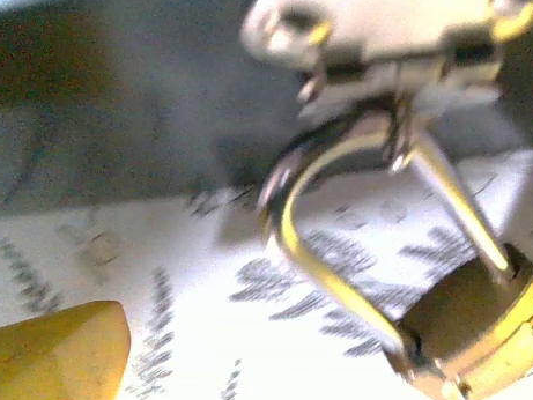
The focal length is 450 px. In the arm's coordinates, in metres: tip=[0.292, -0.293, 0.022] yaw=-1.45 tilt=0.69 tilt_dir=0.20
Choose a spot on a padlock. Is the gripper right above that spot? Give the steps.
Padlock: pixel (476, 328)
Where the gripper would land: (342, 316)
Gap right in the image ≈ 0.025 m
Gap up in the image ≈ 0.000 m
Image right, in the arm's axes = (cos(yaw), sin(yaw)) = (cos(-1.45), sin(-1.45)) = (0.121, -0.993)
Image up, in the arm's axes = (-sin(yaw), cos(yaw)) = (0.993, 0.121)
Move = gap right · image right + gap up · image up = 0.025 · (0.121, -0.993) + 0.000 · (0.993, 0.121) = (0.003, -0.025) m
New position = tip + move = (0.292, -0.293) + (0.003, -0.025) = (0.295, -0.318) m
Length of the move = √(0.003² + (-0.025)²) = 0.025 m
Lined up (within 0.02 m)? 0.025 ≥ 0.02, so no
